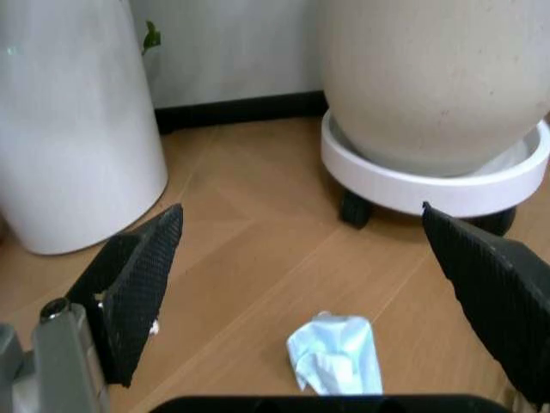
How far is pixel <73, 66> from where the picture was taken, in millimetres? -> 476 mm or so.
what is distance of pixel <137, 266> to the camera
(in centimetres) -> It's 8.3 cm away.
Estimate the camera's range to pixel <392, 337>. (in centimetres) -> Close to 38.3 cm.
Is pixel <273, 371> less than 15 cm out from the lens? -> no
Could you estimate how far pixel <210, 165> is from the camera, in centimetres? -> Pixel <210, 165> sits about 77.8 cm away.
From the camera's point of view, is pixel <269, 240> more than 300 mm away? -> yes
